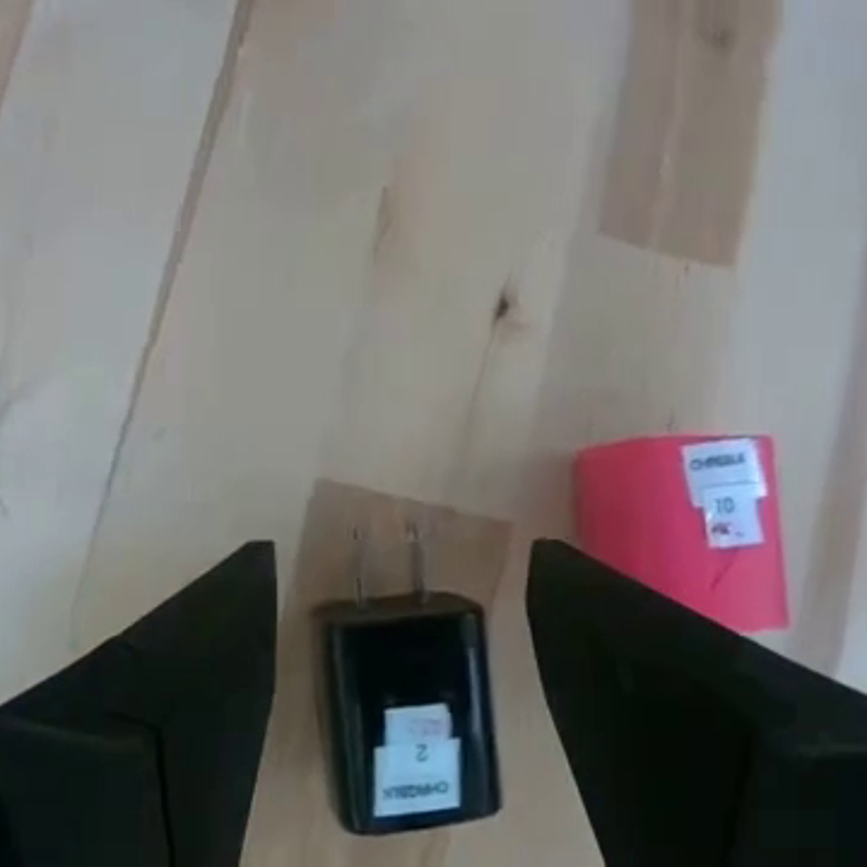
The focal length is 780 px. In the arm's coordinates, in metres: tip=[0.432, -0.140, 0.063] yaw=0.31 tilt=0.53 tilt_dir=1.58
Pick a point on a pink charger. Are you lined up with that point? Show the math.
Pink charger: at (685, 523)
Where the gripper would land: (335, 572)
Error right in the picture: about 0.063 m
Error up in the picture: about 0.009 m
Picture right, in the arm's axes = (cos(yaw), sin(yaw)) = (cos(0.31), sin(0.31)) = (0.952, 0.305)
Picture up, in the arm's axes = (-sin(yaw), cos(yaw)) = (-0.305, 0.952)
Move = error right * picture right + error up * picture up = 0.063 * (0.952, 0.305) + 0.009 * (-0.305, 0.952) = (0.057, 0.028) m
New position = tip + move = (0.432, -0.140) + (0.057, 0.028) = (0.489, -0.112) m
Distance to move = sqrt(0.057^2 + 0.028^2) = 0.064 m
Lined up (within 0.02 m)? 0.064 >= 0.02, so no
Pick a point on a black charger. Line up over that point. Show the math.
Black charger: at (405, 711)
Where the gripper would land: (335, 572)
Error right in the picture: about 0.008 m
Error up in the picture: about -0.025 m
Picture right, in the arm's axes = (cos(yaw), sin(yaw)) = (cos(0.31), sin(0.31)) = (0.952, 0.305)
Picture up, in the arm's axes = (-sin(yaw), cos(yaw)) = (-0.305, 0.952)
Move = error right * picture right + error up * picture up = 0.008 * (0.952, 0.305) + (-0.025) * (-0.305, 0.952) = (0.015, -0.021) m
New position = tip + move = (0.432, -0.140) + (0.015, -0.021) = (0.447, -0.161) m
Distance to move = sqrt(0.015^2 + (-0.021)^2) = 0.026 m
Lined up before the move (within 0.02 m)? 0.026 >= 0.02, so no
